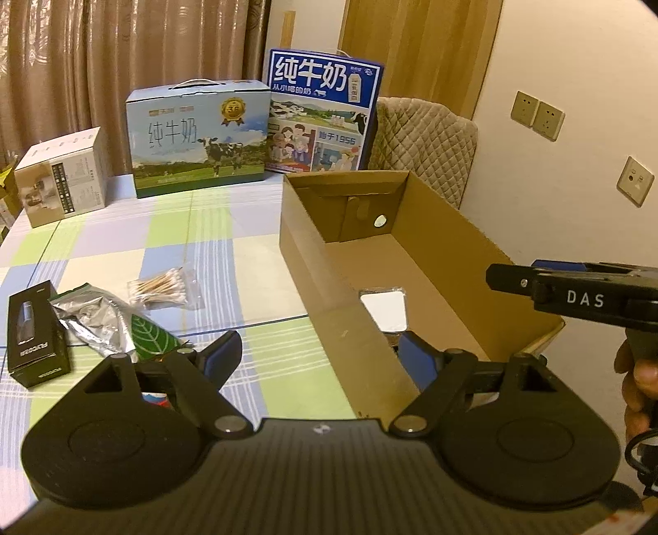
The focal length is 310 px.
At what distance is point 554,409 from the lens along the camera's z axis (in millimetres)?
53

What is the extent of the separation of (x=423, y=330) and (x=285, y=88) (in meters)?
0.501

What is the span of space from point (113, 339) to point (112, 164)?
52.23 inches

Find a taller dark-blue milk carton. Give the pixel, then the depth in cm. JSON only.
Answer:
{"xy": [325, 115], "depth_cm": 55.8}

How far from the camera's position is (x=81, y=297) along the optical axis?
0.932 feet

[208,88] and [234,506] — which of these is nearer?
[234,506]

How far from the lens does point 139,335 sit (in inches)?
10.74

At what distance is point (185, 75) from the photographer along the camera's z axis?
1091mm

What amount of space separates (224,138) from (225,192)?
106 millimetres

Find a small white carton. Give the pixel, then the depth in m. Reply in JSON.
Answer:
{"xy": [64, 177], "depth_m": 0.389}

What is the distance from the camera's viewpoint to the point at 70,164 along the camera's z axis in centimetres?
38.3

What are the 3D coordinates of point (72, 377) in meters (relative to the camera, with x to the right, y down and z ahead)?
(-0.287, 0.134, 0.246)

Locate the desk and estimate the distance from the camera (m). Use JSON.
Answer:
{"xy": [173, 255], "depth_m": 0.421}

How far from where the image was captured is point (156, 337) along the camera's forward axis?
0.954 feet

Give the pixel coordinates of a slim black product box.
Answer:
(35, 329)

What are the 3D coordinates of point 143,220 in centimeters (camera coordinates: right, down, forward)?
(-31.3, -7.2, 46.9)

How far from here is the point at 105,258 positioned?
38.9 cm

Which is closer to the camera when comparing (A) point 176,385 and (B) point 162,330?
(A) point 176,385

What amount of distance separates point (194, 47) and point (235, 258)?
1.164m

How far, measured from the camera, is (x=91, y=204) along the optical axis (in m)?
0.454

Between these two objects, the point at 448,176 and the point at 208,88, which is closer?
the point at 208,88
